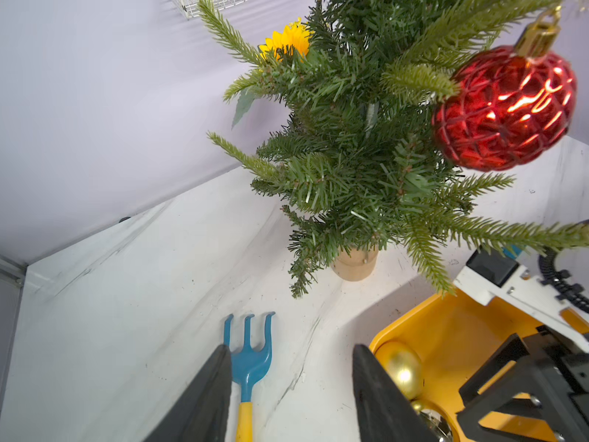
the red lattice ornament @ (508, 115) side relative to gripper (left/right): right
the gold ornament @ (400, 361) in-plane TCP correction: 12.2 cm right, 18.1 cm down
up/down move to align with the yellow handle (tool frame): 24.2 cm down
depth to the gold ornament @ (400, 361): 28.7 cm
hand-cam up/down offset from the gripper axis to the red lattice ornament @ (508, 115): 7.6 cm up
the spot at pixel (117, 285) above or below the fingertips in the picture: above
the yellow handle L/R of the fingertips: left
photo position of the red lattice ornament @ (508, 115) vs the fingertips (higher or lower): higher
